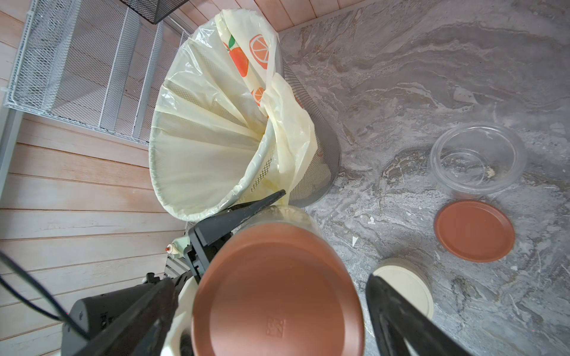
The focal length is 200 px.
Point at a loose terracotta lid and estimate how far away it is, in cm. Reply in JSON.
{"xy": [474, 231], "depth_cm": 28.7}
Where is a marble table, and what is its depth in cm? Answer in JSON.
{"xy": [462, 61], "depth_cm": 33.4}
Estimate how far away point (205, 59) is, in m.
0.33
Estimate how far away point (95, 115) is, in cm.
50.2
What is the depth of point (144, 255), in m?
0.69
